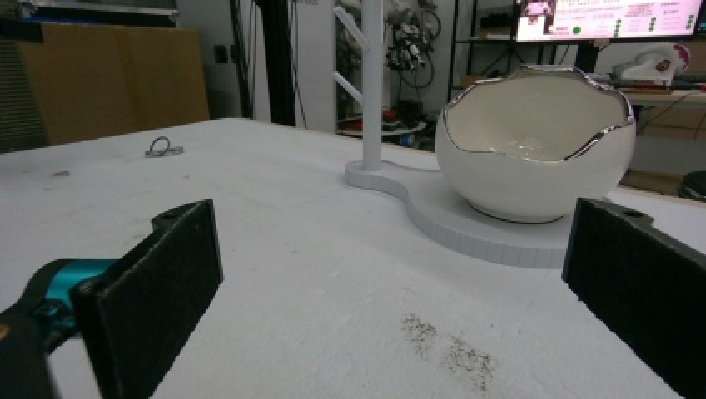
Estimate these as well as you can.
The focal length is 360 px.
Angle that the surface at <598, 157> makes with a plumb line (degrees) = 1
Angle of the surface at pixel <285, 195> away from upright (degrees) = 90
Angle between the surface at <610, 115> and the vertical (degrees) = 11
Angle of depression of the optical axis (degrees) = 23
